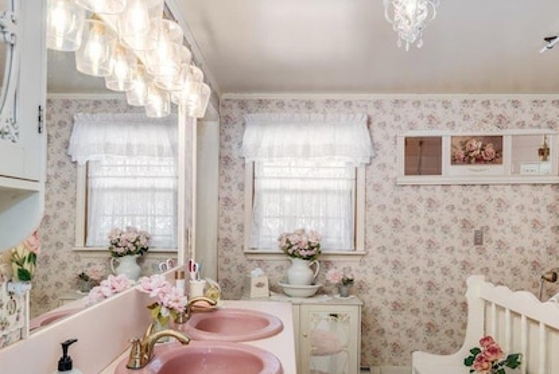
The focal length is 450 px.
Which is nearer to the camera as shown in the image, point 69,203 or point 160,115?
point 69,203

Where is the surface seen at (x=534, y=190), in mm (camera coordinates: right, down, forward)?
(2021, 29, 3616)

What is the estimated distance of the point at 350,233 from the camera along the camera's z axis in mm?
3619

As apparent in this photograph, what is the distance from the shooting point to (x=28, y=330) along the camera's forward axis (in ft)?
3.46

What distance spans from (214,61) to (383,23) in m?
1.10

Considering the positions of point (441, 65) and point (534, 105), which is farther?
point (534, 105)

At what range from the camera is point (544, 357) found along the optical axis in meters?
2.00

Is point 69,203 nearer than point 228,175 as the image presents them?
Yes

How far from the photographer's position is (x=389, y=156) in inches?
144

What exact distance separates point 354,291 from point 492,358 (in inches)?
59.0

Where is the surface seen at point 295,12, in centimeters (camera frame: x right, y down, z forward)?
(7, -83, 216)

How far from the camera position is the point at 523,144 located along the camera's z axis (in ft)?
11.9

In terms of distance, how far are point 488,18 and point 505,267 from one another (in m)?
2.15

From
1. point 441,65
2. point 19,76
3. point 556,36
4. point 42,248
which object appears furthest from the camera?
point 441,65

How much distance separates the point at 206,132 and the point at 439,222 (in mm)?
1986

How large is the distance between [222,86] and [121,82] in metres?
1.95

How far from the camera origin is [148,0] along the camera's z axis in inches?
53.6

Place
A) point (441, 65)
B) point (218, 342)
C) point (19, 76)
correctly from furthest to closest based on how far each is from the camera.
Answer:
point (441, 65)
point (218, 342)
point (19, 76)

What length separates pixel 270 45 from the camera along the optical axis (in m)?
2.58

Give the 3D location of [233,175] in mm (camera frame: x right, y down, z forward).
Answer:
(-372, -90, 3629)

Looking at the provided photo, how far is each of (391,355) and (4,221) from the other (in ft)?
11.1

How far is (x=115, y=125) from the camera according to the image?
5.30 feet

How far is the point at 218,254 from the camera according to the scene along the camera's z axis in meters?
3.59
